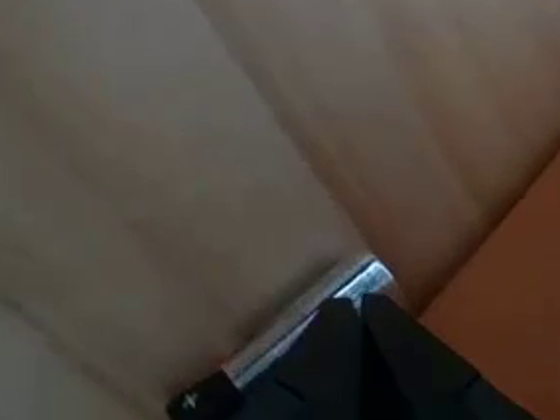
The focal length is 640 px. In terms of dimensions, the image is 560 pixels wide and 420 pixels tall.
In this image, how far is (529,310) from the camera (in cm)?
13.3

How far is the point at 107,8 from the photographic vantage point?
10.3 cm

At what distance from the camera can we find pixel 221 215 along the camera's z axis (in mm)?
121

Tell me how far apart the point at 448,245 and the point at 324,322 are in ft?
0.224

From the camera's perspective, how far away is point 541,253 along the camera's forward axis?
141 mm

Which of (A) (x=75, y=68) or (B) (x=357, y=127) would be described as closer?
(A) (x=75, y=68)

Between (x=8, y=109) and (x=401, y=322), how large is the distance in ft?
0.222

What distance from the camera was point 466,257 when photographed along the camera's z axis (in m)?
0.155

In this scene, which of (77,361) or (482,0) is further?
(482,0)

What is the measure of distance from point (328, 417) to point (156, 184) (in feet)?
0.201

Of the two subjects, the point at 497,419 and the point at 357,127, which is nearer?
the point at 497,419

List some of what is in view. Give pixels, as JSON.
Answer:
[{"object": "silvery battery", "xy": [338, 290]}]

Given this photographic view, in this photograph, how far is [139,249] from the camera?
0.379ft

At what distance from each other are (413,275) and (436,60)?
48 millimetres

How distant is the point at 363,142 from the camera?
0.434 ft

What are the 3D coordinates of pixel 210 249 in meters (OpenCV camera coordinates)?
(-0.013, 0.007, 0.122)

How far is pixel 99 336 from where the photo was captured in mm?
116

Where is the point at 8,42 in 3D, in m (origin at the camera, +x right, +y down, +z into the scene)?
(-0.041, -0.025, 0.097)
